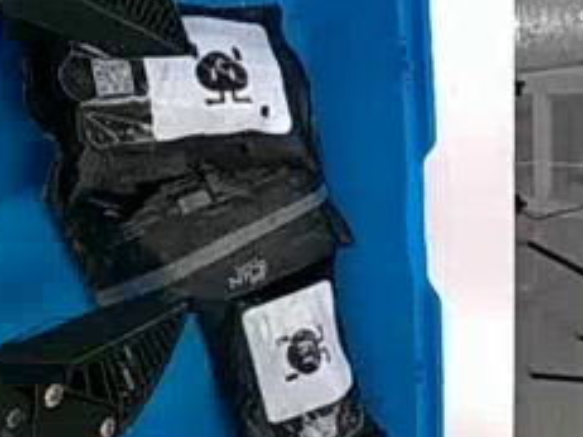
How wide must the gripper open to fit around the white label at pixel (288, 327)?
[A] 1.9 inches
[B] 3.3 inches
A
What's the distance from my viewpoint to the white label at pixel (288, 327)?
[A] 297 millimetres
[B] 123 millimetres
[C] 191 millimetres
A
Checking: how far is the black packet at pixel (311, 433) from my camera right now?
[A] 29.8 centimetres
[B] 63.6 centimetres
A
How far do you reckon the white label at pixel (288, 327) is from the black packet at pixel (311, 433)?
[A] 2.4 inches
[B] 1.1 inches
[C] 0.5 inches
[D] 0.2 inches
A
